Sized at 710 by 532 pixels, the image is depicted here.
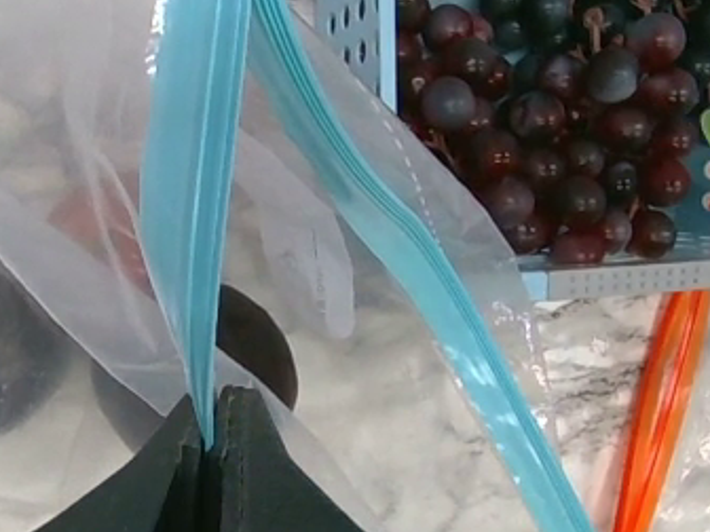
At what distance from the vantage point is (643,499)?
0.426 metres

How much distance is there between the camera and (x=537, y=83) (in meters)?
0.339

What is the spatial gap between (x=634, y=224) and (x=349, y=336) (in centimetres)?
12.6

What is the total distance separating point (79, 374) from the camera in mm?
308

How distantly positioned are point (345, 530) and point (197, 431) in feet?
0.127

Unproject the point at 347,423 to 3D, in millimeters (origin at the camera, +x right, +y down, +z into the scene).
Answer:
(-4, 71, 374)

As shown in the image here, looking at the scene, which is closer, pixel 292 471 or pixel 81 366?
pixel 292 471

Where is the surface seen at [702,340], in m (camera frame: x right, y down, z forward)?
(0.170, 0.038, 0.428)

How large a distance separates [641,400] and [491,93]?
18.9 centimetres

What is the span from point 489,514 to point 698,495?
12.7cm

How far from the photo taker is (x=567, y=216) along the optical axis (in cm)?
32.8

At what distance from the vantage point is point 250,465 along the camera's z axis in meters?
0.101

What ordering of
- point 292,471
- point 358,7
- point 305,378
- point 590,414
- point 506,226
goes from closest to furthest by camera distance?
point 292,471
point 358,7
point 506,226
point 305,378
point 590,414

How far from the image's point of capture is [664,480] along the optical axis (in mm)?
447

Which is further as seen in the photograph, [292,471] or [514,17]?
[514,17]

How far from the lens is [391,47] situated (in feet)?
0.893

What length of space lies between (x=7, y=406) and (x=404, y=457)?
0.181 metres

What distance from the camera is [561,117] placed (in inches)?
13.11

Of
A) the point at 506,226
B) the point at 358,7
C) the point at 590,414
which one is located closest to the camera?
the point at 358,7

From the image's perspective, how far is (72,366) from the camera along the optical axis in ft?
1.005

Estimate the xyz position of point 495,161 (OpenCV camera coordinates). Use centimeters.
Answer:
(5.1, -3.8, 31.6)

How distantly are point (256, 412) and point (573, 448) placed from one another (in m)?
0.333
